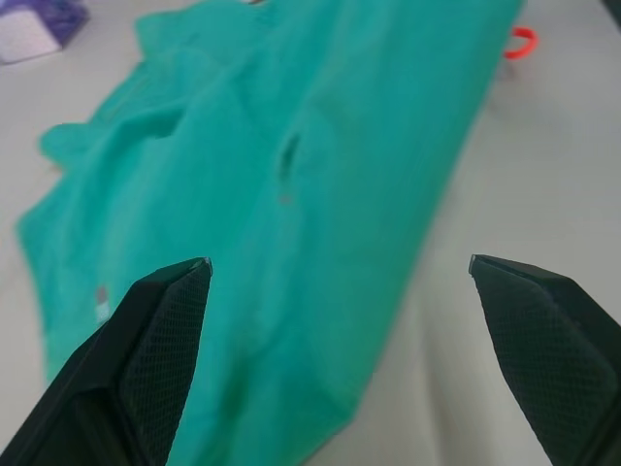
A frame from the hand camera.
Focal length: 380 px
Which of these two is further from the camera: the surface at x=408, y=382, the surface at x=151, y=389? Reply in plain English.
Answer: As for the surface at x=408, y=382 and the surface at x=151, y=389, the farther away is the surface at x=408, y=382.
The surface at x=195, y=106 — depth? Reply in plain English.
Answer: The camera sees the surface at x=195, y=106 at a depth of 20.7 cm.
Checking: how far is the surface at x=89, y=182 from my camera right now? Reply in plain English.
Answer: The camera sees the surface at x=89, y=182 at a depth of 22.7 cm.
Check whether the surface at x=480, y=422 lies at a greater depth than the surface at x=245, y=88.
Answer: nope
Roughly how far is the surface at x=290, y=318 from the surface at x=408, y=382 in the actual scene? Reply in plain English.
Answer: The surface at x=408, y=382 lies at a distance from the surface at x=290, y=318 of about 5.0 cm.
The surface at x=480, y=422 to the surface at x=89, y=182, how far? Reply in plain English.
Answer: The real-world distance between the surface at x=480, y=422 and the surface at x=89, y=182 is approximately 23.4 cm.
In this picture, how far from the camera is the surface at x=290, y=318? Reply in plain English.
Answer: The camera depth at the surface at x=290, y=318 is 14.0 cm.
